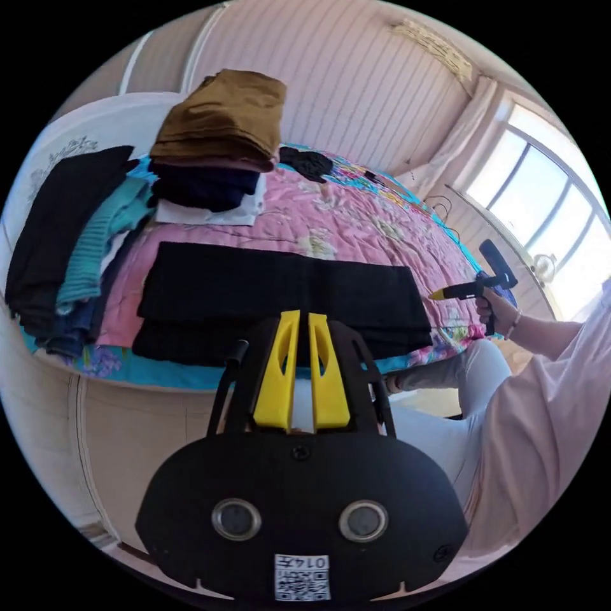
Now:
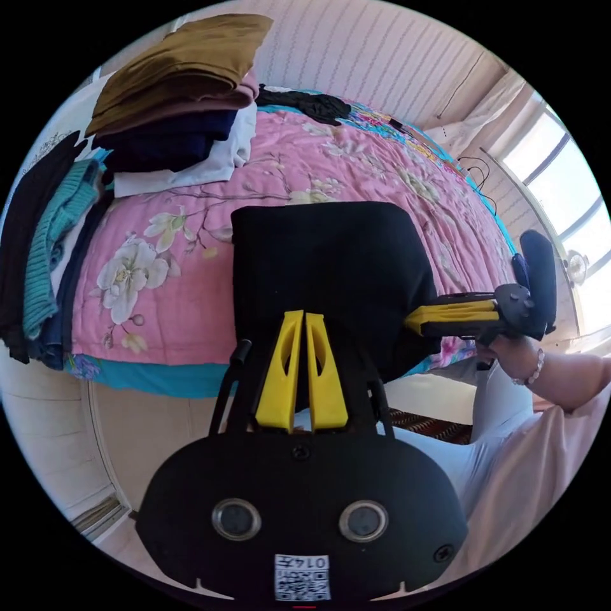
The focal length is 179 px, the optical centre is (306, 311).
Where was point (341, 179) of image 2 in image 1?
[329, 228]
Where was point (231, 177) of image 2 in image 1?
[254, 223]
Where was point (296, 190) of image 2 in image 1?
[301, 236]
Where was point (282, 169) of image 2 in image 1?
[289, 220]
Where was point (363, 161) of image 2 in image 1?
[344, 213]
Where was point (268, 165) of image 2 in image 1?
[278, 216]
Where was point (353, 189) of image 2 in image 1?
[338, 235]
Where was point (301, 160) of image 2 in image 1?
[300, 214]
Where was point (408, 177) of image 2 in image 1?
[379, 223]
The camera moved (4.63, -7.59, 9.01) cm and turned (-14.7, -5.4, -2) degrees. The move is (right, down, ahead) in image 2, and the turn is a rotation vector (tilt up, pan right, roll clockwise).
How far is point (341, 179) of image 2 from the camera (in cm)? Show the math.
In image 1: (329, 228)
Lens distortion: too large to triangulate
Estimated depth ≈ 30.1 cm
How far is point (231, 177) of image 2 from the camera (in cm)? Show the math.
In image 1: (254, 223)
Lens distortion: too large to triangulate
Estimated depth ≈ 24.1 cm
